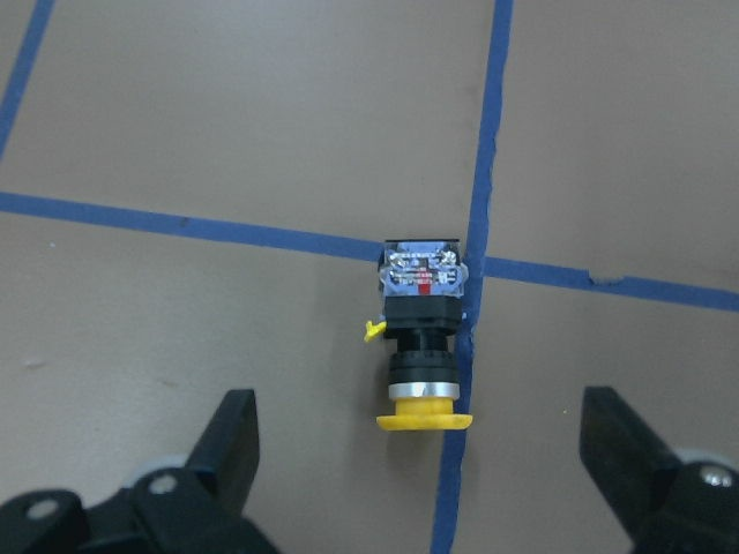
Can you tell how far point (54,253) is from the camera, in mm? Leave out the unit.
252
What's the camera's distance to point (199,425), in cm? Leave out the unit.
23.6
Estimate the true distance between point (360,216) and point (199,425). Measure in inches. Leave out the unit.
4.7
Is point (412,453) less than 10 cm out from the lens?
no
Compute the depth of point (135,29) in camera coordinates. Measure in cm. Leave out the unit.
27.9
